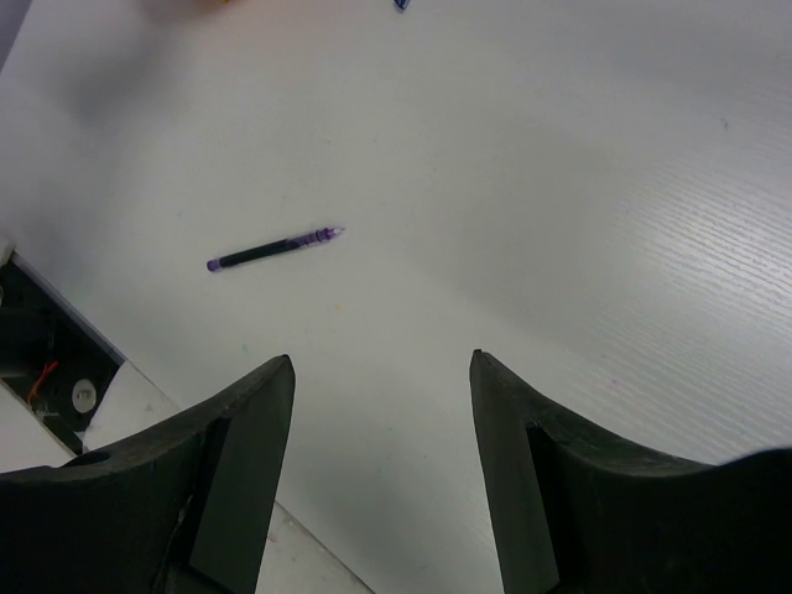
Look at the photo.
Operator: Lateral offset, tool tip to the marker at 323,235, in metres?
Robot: left 0.047 m
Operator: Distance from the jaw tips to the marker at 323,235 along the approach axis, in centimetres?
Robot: about 17.7 cm
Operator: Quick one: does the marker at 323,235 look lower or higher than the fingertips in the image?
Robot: higher
